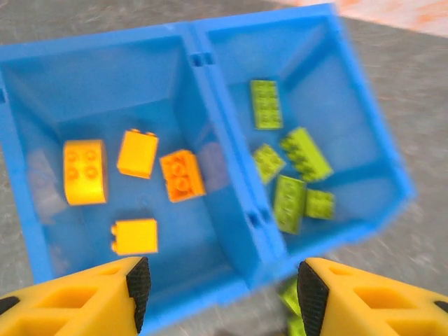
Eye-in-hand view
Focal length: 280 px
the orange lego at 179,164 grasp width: 1.4 inches.
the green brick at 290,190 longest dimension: 2.5 inches.
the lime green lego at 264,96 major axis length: 2.5 inches.
